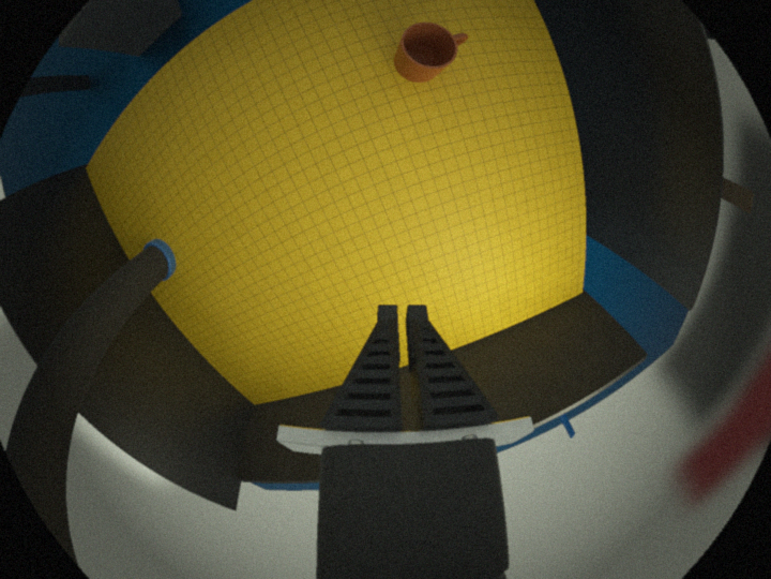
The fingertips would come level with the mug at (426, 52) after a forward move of 356 mm.
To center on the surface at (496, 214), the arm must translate right.
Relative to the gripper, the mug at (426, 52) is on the right.
